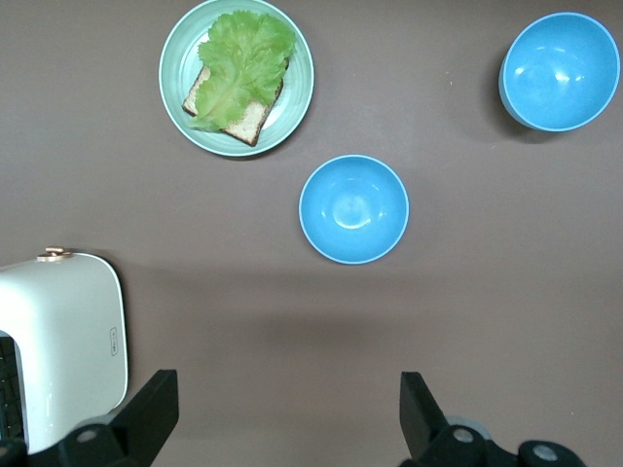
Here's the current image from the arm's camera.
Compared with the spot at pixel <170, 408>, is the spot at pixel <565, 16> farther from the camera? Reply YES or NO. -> YES
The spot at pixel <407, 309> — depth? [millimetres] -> 531
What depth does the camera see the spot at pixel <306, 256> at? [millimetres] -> 528
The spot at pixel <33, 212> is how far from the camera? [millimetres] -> 534
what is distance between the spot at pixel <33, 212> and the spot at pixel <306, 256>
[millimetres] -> 395
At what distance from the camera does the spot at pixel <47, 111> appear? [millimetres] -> 517
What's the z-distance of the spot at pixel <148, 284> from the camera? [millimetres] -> 540
